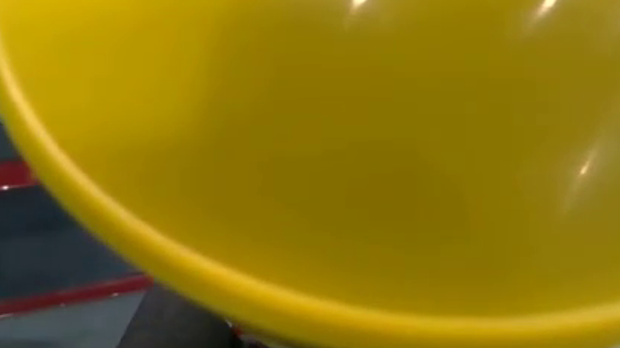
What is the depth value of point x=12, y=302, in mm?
935 mm.

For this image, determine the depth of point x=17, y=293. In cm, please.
93.7 cm.

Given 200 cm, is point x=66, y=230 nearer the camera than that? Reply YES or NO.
YES.

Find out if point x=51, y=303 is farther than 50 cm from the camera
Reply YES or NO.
YES.

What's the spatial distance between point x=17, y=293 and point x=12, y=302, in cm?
1.9 cm.

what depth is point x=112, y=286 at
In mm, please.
980 mm.

